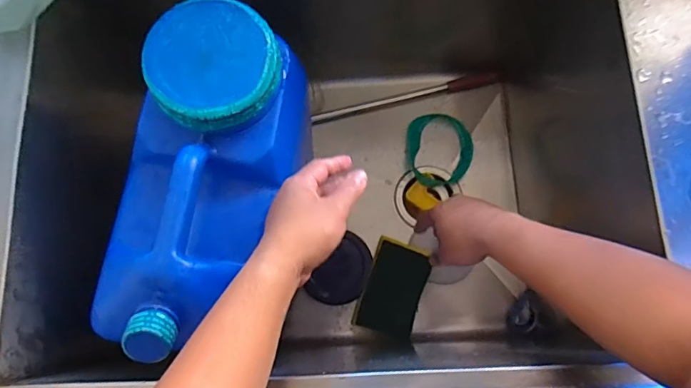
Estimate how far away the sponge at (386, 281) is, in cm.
77.8
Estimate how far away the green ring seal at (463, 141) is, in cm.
84.4
